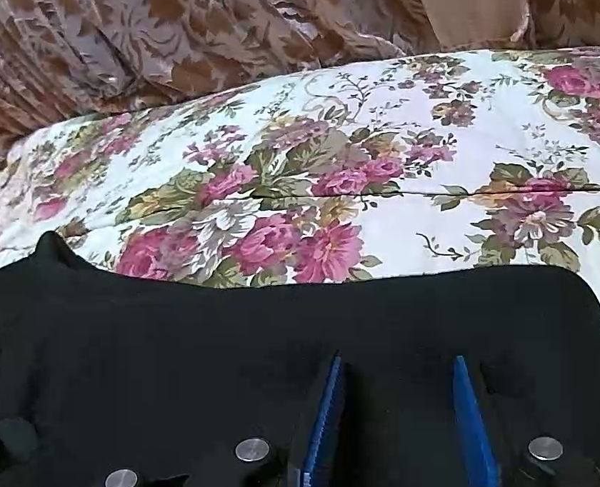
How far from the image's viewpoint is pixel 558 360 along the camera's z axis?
0.321 feet

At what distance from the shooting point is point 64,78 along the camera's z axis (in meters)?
0.582

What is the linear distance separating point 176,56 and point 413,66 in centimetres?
31.9

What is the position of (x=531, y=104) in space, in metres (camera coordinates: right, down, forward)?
(0.170, -0.108, 0.288)

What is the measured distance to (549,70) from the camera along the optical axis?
0.319 m

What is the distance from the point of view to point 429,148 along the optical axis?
27.4cm

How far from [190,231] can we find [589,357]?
0.774 feet

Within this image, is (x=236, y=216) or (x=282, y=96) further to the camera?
(x=282, y=96)

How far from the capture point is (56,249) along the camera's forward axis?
265 millimetres

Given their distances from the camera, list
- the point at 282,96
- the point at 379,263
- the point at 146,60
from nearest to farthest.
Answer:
the point at 379,263, the point at 282,96, the point at 146,60

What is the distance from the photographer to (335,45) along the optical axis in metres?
0.494

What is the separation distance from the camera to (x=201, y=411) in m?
0.141

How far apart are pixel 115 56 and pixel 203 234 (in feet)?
1.434

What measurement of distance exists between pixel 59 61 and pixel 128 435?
612 mm

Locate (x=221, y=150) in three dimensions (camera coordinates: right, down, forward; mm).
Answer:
(-70, -80, 374)

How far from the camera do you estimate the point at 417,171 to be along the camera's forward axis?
25.8cm

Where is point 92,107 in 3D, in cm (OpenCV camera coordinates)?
(-33.7, -21.0, 62.1)

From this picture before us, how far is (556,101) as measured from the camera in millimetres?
284

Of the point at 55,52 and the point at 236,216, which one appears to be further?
the point at 55,52

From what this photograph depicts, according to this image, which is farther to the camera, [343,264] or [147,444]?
[343,264]

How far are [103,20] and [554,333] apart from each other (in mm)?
617

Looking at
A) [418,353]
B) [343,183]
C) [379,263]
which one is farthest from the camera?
[343,183]

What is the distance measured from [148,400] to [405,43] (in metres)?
0.447
